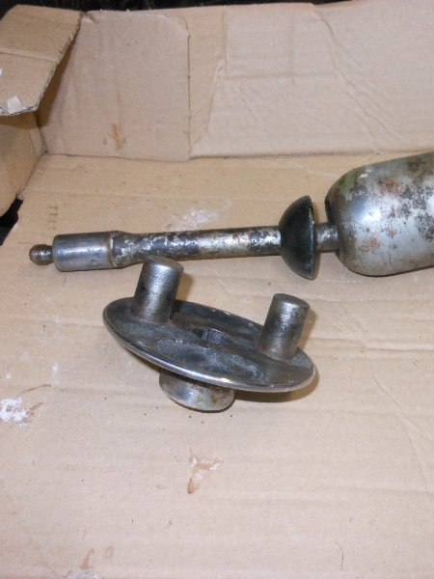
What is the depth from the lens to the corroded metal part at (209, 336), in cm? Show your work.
Edges: (103, 311), (315, 374)
Physical size across the view ≈ 10.3 cm
Apparent size = √((315 − 103)² + (374 − 311)²) = 221 px
Focal length ≈ 620 px
Distance from the camera = focal length × physical size ÷ apparent size = 620 × 10.3 ÷ 221 = 28.9 cm
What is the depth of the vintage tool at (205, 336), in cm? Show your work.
Edges: (102, 312), (315, 374)
Physical size across the view ≈ 10.4 cm
Apparent size = √((315 − 102)² + (374 − 312)²) = 222 px
Distance from the camera = focal length × physical size ÷ apparent size = 620 × 10.4 ÷ 222 = 29.0 cm
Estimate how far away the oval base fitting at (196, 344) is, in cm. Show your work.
Edges: (103, 312), (315, 374)
Physical size across the view ≈ 10.4 cm
Apparent size = √((315 − 103)² + (374 − 312)²) = 221 px
Distance from the camera = focal length × physical size ÷ apparent size = 620 × 10.4 ÷ 221 = 29.2 cm
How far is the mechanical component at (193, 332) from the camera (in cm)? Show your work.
Edges: (103, 311), (315, 374)
Physical size across the view ≈ 10.4 cm
Apparent size = √((315 − 103)² + (374 − 311)²) = 221 px
Distance from the camera = focal length × physical size ÷ apparent size = 620 × 10.4 ÷ 221 = 29.2 cm
